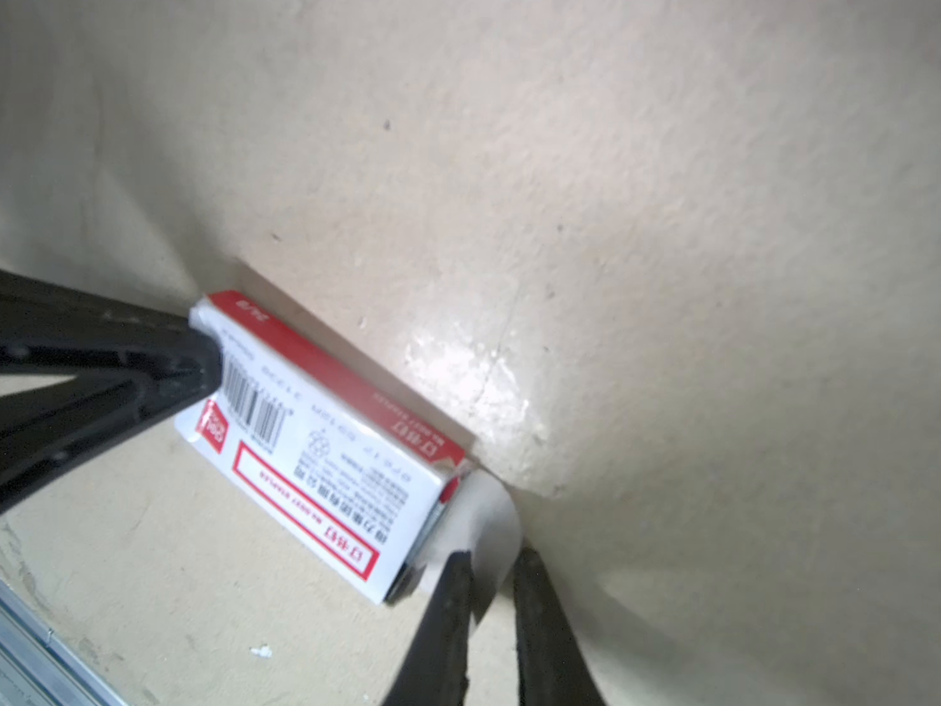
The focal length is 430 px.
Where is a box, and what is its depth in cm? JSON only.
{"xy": [333, 458], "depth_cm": 9.5}
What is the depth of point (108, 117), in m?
0.112
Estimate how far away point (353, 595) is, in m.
0.119
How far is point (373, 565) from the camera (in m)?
0.096
